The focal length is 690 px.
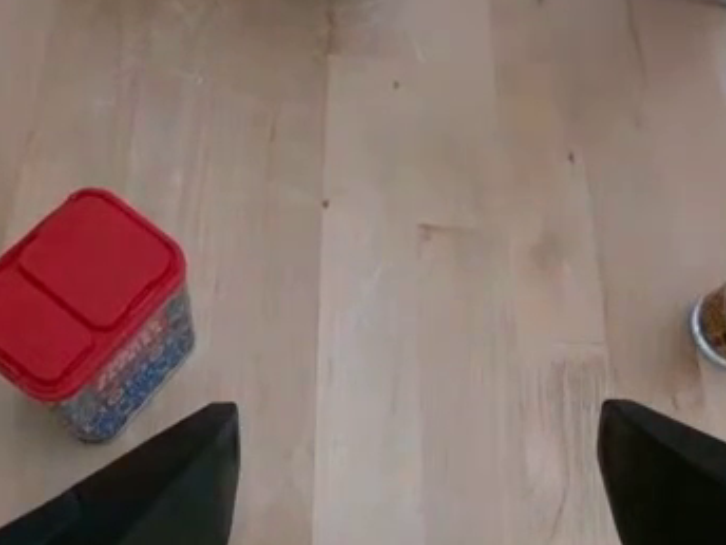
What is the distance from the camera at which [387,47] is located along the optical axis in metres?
0.38

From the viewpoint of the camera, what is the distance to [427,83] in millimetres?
375

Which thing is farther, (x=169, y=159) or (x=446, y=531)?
(x=169, y=159)

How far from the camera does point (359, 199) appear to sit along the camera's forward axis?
1.106 ft

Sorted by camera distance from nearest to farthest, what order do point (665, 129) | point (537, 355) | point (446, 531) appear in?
point (446, 531) < point (537, 355) < point (665, 129)

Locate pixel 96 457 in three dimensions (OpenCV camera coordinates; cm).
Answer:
(-10.7, 7.4, 26.6)

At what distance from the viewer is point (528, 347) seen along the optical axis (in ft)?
1.05

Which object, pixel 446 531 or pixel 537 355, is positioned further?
pixel 537 355

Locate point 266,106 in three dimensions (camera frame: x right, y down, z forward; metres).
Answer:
(-0.049, -0.083, 0.350)

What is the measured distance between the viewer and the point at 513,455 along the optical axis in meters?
0.30

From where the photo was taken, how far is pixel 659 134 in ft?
1.28

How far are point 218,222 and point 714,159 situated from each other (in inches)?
10.93

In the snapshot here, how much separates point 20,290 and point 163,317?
4.6 centimetres

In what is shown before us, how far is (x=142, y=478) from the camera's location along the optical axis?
75 millimetres

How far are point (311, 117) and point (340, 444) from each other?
0.545 ft

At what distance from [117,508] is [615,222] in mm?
335

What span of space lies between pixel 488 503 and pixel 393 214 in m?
0.14

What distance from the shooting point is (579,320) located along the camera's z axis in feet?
1.09

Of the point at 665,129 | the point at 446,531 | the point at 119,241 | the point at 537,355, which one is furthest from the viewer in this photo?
the point at 665,129

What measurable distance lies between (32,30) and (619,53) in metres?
0.32

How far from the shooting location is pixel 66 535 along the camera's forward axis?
62 millimetres

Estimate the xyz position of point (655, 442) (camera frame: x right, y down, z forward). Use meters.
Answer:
(0.038, 0.022, 0.088)

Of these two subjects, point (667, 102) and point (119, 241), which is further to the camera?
point (667, 102)
